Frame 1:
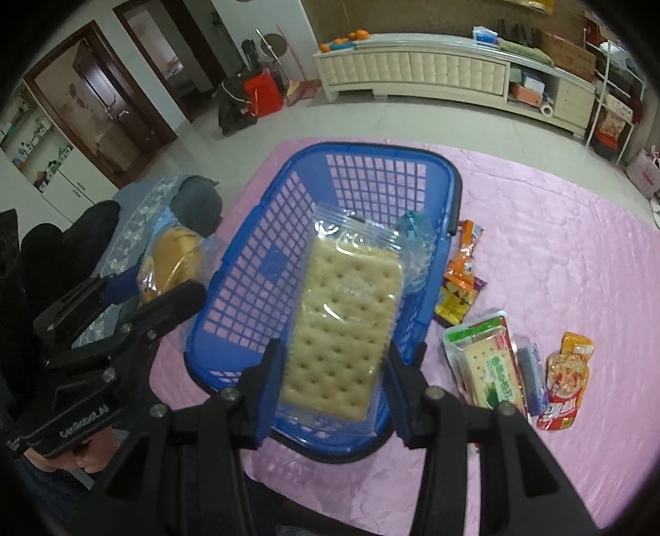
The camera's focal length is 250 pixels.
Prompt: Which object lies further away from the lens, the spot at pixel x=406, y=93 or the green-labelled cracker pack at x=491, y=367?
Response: the spot at pixel x=406, y=93

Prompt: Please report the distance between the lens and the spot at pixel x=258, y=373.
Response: about 3.5 inches

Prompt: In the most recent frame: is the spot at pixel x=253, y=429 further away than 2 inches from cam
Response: yes

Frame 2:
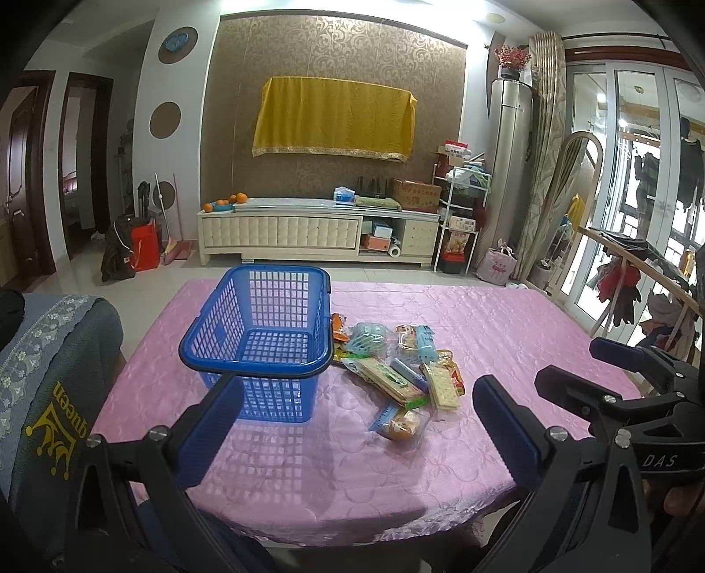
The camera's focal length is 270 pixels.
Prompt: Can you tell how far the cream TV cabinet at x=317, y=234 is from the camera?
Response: about 69.8 inches

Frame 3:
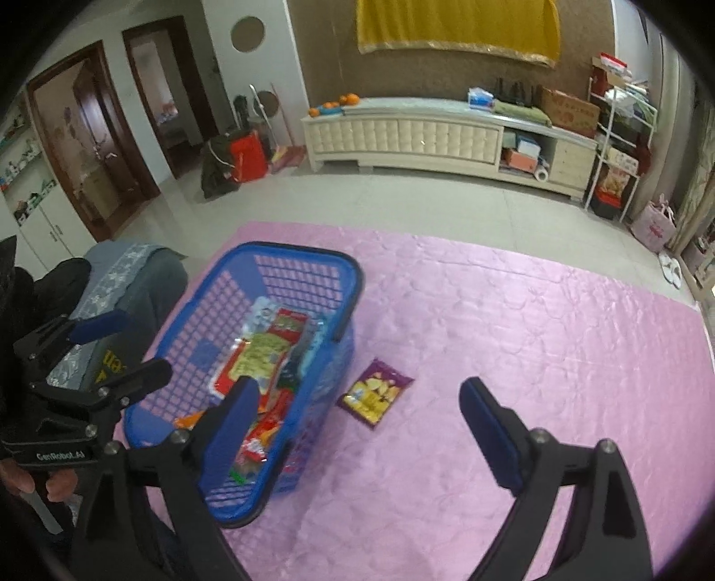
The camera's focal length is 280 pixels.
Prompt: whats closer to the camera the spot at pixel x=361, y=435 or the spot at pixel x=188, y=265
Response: the spot at pixel x=361, y=435

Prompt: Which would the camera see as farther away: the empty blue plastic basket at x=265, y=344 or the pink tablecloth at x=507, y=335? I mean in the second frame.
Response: the pink tablecloth

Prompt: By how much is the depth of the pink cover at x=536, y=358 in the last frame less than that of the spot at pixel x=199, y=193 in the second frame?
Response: 57.1 inches

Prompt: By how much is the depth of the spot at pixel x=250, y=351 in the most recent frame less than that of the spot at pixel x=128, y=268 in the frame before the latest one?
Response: 42.9 inches

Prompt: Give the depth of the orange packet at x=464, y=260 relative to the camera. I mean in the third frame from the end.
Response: about 9.9 inches

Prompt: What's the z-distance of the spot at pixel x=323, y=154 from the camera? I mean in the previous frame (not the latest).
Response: about 71.5 inches

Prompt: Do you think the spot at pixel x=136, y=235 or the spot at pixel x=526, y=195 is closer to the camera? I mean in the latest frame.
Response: the spot at pixel x=526, y=195

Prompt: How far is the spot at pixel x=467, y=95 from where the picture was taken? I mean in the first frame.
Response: about 39.0 inches

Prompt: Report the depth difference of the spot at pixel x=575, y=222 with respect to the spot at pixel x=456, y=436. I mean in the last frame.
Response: about 32.2 inches

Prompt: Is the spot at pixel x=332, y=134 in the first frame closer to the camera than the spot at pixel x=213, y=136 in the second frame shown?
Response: yes

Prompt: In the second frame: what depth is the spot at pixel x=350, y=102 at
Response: about 62.4 inches

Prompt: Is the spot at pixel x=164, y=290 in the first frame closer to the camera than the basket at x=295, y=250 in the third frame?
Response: yes

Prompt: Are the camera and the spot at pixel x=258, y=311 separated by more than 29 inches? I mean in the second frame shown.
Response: no

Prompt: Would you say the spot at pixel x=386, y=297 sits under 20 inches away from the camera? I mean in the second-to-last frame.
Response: no

